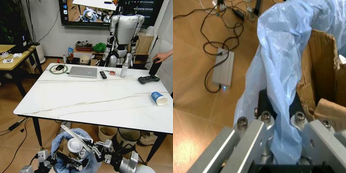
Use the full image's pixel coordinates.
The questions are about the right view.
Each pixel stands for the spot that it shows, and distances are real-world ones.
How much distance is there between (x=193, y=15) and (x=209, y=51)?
318 mm

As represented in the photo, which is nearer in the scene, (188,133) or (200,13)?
(188,133)

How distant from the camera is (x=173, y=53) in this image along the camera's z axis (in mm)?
885

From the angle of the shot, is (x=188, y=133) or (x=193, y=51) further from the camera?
(x=193, y=51)

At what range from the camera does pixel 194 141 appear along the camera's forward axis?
72.5cm

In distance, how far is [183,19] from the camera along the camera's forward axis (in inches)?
40.24

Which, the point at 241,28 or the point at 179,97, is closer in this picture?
the point at 179,97

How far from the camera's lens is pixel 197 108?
0.80 meters

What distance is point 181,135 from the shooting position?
71.6 centimetres

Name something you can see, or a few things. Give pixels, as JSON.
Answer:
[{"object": "trash bin", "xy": [278, 68]}]

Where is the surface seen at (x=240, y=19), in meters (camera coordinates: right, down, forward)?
(-0.196, -0.533, 1.264)

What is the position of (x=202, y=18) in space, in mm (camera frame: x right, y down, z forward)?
(-519, -468, 1097)

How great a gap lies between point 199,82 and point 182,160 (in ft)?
1.25

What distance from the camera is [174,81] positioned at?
0.82 meters

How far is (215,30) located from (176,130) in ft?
2.27

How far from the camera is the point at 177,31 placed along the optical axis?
963 mm

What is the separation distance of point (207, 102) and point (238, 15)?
79.4cm

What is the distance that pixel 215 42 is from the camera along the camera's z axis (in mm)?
1043
